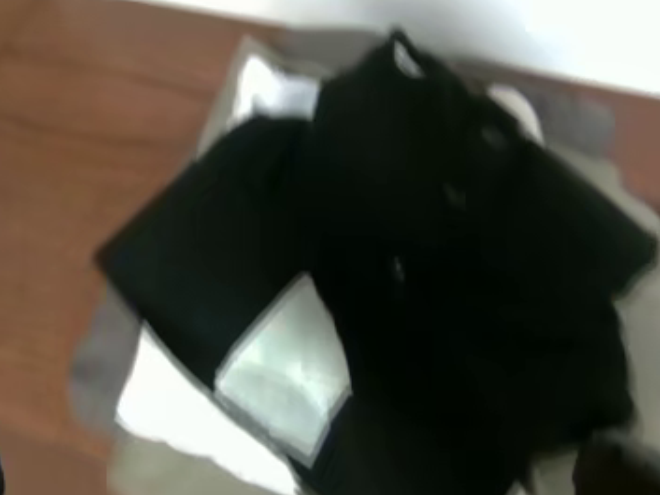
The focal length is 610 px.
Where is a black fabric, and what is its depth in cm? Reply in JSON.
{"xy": [470, 256], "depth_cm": 25.8}
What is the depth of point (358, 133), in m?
0.28
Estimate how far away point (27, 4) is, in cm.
51.6
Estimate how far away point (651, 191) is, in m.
0.41
